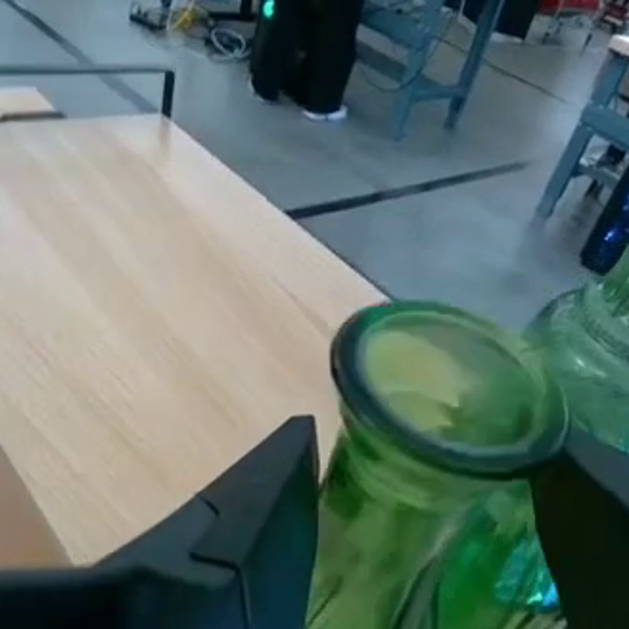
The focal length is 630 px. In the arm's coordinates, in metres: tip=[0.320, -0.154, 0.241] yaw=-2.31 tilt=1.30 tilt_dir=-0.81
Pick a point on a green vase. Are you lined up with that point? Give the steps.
Green vase: pixel (440, 392)
Where the gripper would land if it went straight down: (417, 451)
Error right in the image ≈ -0.002 m
Error up in the image ≈ -0.003 m
Image right, in the arm's axes = (cos(yaw), sin(yaw)) = (cos(-2.31), sin(-2.31)) = (-0.674, -0.739)
Image up, in the arm's axes = (-sin(yaw), cos(yaw)) = (0.739, -0.674)
Move = error right × image right + error up × image up = -0.002 × (-0.674, -0.739) + (-0.003) × (0.739, -0.674) = (-0.001, 0.004) m
Goal = tip + move = (0.320, -0.154) + (-0.001, 0.004) = (0.319, -0.150) m
Distance to move = √((-0.001)² + 0.004²) = 0.004 m
Lined up (within 0.02 m)? 0.004 < 0.02, so yes
